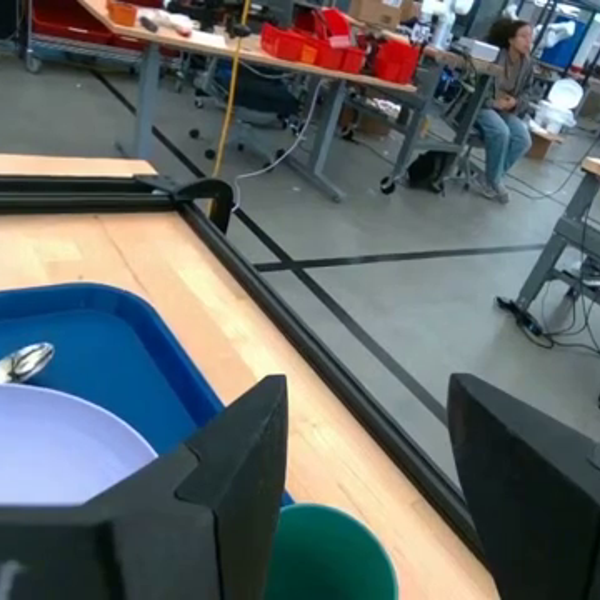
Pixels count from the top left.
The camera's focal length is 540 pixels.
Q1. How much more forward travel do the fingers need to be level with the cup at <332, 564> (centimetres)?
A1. 12.9

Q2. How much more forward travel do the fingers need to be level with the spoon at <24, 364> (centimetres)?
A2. 28.4

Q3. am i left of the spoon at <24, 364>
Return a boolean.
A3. False

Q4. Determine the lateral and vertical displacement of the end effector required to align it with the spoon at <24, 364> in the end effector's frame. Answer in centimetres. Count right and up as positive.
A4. (-24.2, -13.9)

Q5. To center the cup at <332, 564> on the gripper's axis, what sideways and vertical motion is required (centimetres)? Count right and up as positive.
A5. (-0.1, -18.2)

